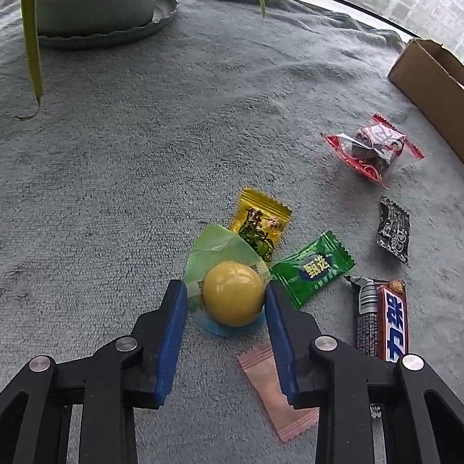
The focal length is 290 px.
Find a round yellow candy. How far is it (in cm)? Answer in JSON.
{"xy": [232, 288], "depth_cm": 11.1}
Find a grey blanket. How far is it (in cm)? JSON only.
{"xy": [5, 241], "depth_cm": 11.3}
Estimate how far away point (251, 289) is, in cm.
11.2
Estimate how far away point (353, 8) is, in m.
0.366
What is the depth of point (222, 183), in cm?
15.8
